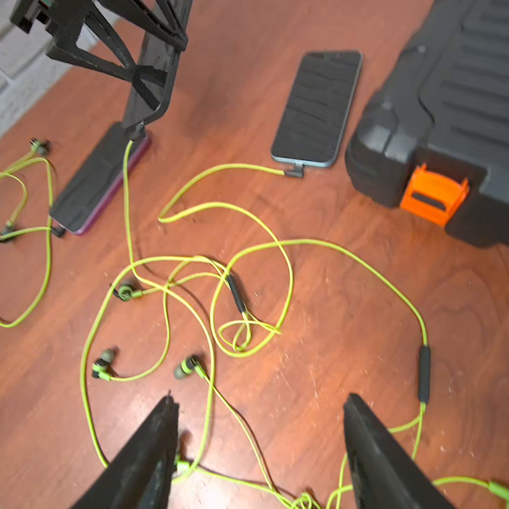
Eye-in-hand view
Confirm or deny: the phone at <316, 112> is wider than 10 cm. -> no
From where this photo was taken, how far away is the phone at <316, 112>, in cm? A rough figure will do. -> 30 cm
